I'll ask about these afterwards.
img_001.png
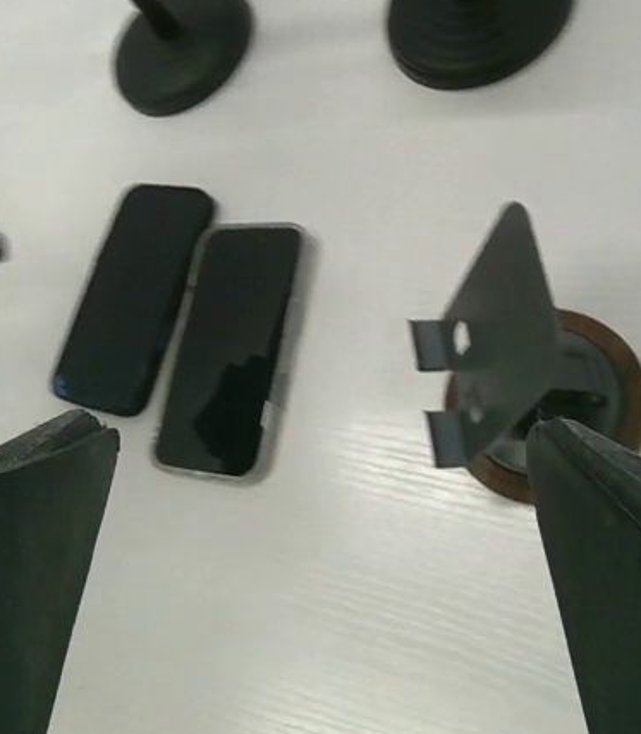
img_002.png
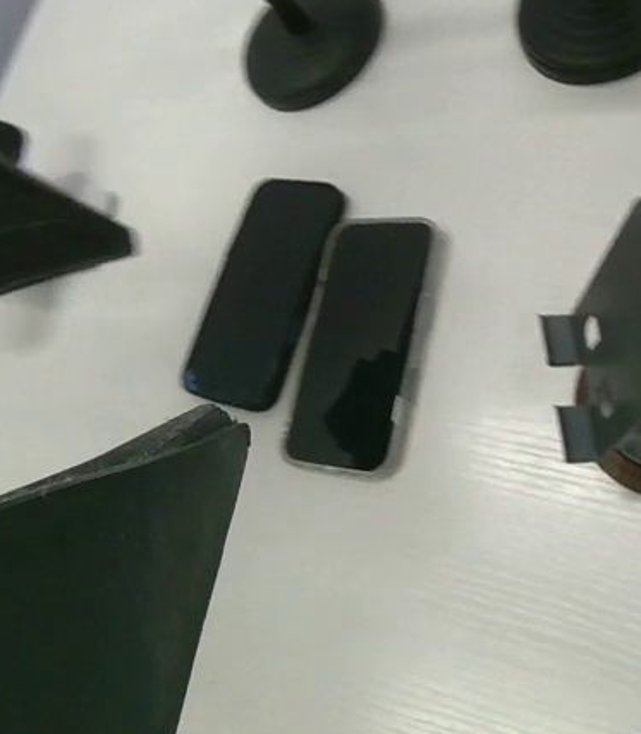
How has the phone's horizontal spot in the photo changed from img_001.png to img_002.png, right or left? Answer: right
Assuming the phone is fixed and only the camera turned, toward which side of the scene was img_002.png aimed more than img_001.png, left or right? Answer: left
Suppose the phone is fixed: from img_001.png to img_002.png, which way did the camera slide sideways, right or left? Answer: left
